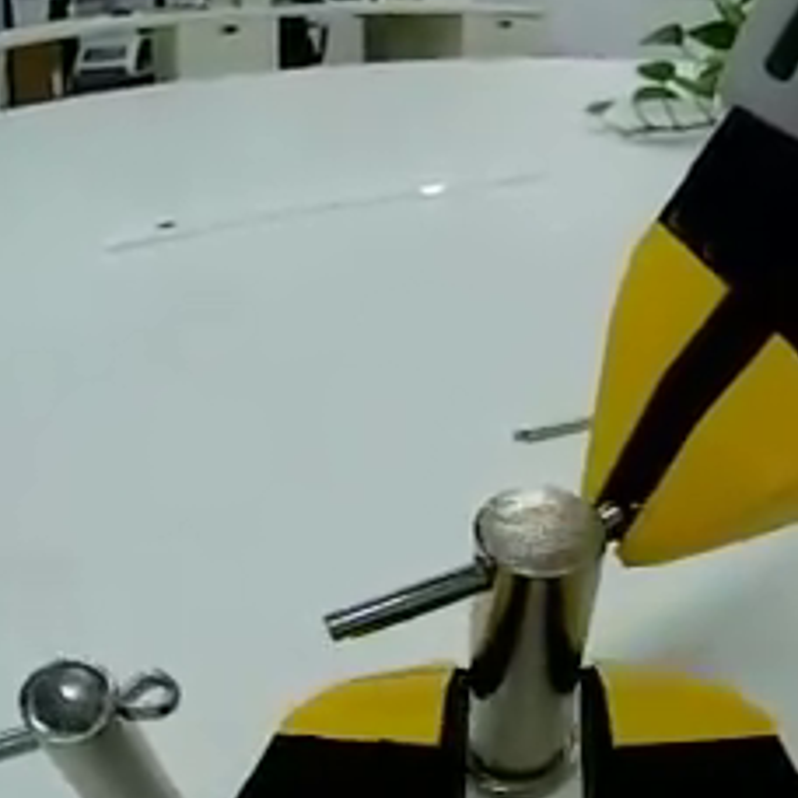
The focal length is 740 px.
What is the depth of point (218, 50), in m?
2.539
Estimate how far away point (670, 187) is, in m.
0.510
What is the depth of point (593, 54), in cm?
351.4
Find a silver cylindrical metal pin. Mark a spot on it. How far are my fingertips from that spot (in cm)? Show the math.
Where the fingertips would meet: at (532, 687), depth ~ 11.6 cm
Silver cylindrical metal pin: at (544, 540), depth ~ 10.6 cm
Forward = object depth - fingertip depth = 10.6 - 11.6 = -1.0 cm
Right of the fingertips ~ 0.1 cm
Down from the fingertips ~ -2.9 cm
Distance = sqrt(forward**2 + right**2 + down**2) = sqrt((-1.0)**2 + 0.1**2 + (-2.9)**2) = 3.1 cm
